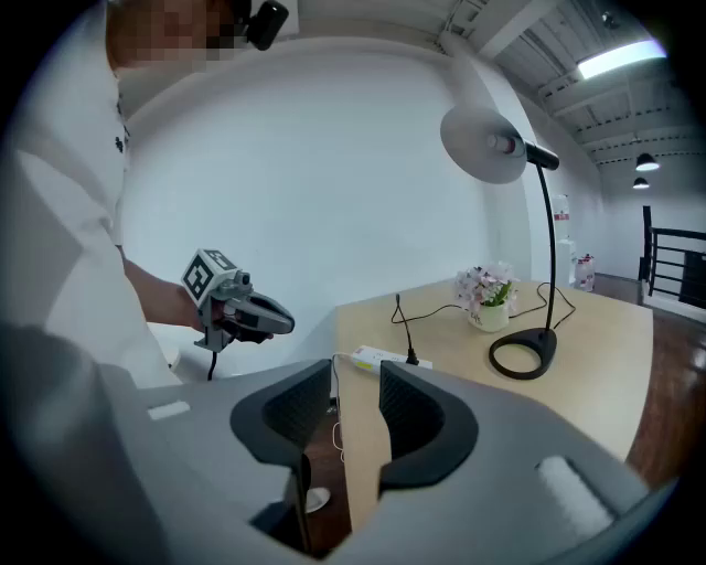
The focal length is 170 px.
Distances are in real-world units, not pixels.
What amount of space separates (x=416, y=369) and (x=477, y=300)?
1.340 feet

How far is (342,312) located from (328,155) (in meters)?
0.839

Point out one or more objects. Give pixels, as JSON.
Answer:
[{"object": "strip", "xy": [380, 359]}]

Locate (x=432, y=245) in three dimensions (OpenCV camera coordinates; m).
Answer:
(0.457, -0.204, 0.907)

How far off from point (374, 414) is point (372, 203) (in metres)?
0.875

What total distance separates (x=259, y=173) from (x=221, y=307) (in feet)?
2.874

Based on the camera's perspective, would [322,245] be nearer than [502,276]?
No

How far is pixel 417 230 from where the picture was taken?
0.883m

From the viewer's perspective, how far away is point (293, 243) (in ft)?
2.692

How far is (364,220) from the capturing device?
2.761 ft

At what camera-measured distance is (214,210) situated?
741 millimetres

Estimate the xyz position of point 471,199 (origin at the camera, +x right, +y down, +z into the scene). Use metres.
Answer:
(0.779, -0.542, 0.910)

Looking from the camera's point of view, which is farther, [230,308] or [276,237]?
[276,237]

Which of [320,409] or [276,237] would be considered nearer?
[320,409]

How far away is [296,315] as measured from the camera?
879mm

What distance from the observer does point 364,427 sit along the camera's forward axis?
0.235 meters

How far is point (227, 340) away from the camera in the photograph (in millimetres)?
224

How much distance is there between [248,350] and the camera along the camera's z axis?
0.896 m
